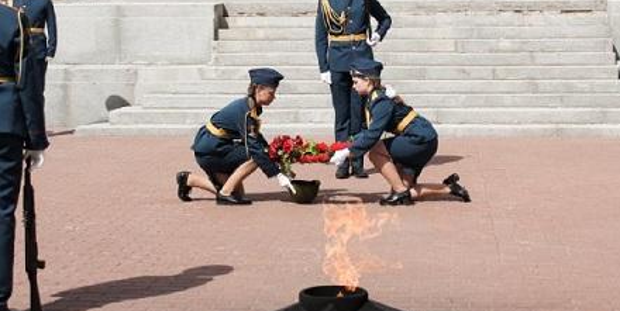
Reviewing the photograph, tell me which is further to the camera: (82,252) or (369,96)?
(369,96)

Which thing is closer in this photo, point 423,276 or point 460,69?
point 423,276

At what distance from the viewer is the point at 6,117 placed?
7.10m

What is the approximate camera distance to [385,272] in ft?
27.7

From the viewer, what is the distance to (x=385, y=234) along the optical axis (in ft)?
32.3

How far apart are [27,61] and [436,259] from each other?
2975 mm

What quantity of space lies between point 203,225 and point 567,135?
739cm

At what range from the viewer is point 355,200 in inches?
454

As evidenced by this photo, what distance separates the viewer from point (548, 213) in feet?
35.2

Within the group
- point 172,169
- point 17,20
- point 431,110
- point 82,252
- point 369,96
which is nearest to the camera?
point 17,20

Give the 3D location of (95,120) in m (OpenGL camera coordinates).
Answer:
(-2.81, 0.46, -18.85)

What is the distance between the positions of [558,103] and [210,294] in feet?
33.7

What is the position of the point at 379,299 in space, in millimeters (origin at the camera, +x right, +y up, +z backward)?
(374, -770, -7675)

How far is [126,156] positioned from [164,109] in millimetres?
2910

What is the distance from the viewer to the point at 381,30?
13.9 m

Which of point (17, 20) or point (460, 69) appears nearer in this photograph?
point (17, 20)

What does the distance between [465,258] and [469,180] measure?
152 inches

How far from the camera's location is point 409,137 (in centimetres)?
1144

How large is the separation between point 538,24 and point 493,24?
0.62 metres

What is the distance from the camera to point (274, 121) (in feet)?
56.7

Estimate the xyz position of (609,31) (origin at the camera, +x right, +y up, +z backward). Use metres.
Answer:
(4.01, 1.66, -19.05)

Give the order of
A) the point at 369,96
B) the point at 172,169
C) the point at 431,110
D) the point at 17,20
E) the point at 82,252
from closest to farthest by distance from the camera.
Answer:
the point at 17,20, the point at 82,252, the point at 369,96, the point at 172,169, the point at 431,110

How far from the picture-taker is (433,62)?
60.6ft
